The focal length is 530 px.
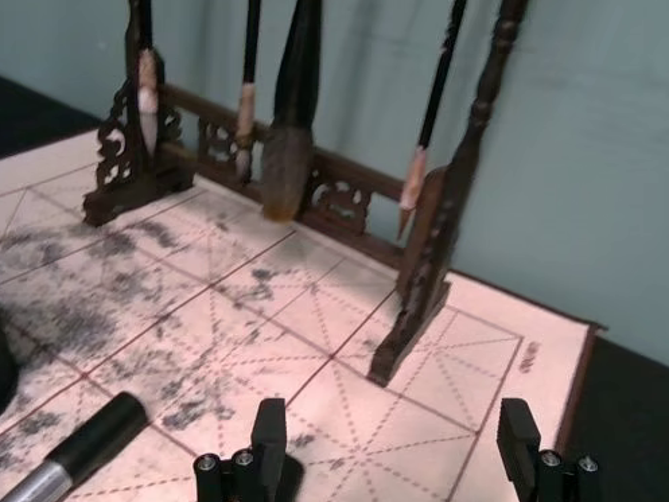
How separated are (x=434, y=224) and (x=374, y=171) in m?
0.05

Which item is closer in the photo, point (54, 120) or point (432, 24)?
point (432, 24)

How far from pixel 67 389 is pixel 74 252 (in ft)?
0.41

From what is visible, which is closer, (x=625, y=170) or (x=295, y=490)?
(x=295, y=490)

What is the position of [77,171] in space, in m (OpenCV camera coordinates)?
(-0.222, -0.069, 0.471)

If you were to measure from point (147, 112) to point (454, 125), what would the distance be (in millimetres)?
219

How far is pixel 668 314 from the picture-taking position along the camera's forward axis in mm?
369

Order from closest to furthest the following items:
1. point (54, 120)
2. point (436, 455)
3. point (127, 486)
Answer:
point (127, 486)
point (436, 455)
point (54, 120)

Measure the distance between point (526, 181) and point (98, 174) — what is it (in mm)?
314

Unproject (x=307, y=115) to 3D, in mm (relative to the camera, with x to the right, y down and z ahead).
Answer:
(-15, -77, 303)

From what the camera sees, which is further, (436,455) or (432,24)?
(432,24)

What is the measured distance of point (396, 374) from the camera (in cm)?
32.7

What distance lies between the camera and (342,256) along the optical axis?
0.42 metres

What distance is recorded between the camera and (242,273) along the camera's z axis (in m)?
0.39

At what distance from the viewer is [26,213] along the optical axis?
41.1 centimetres

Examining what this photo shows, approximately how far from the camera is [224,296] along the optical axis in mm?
362

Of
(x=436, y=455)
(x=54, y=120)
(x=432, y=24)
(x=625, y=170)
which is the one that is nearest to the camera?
(x=436, y=455)

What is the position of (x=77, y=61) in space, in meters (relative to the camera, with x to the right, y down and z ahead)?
(-0.262, -0.194, 0.554)

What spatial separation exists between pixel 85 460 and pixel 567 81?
1.147 feet

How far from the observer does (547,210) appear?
38.2 centimetres

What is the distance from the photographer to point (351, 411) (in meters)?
0.30

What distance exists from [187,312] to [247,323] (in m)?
0.04

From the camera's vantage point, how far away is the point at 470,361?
1.127 ft
